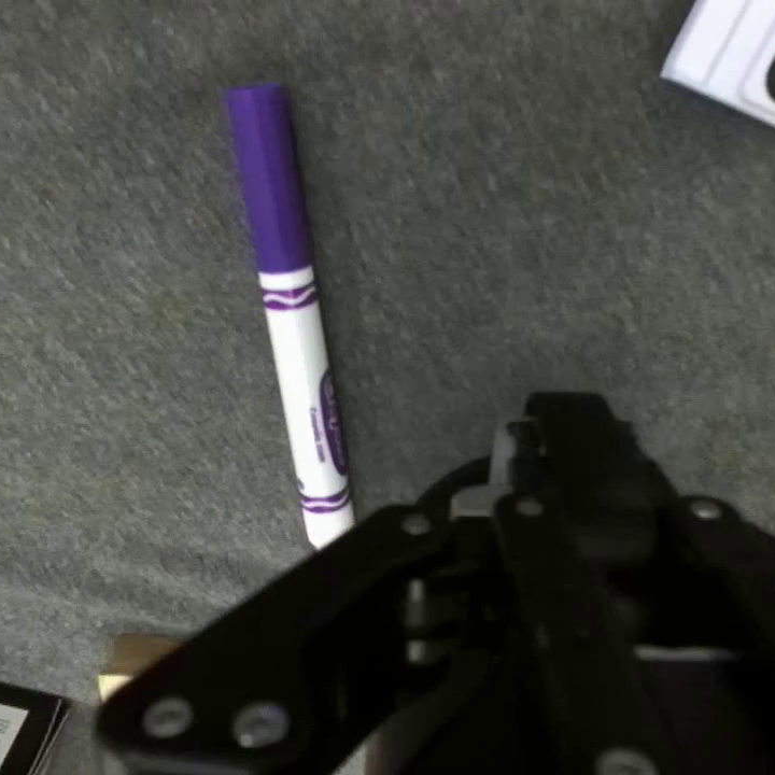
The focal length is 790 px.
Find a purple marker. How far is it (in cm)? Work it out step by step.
Pixel: (265, 146)
Edges: (267, 319), (319, 310)
Size in pixels = √((319 - 267)² + (319 - 310)²) = 53 px
True size ≈ 1.4 cm
Distance from the camera = focal length × true size / size in pixels = 790 × 1.4 / 53 = 20.9 cm
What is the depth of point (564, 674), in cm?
8.2
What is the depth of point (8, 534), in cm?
26.4
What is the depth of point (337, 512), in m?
0.248
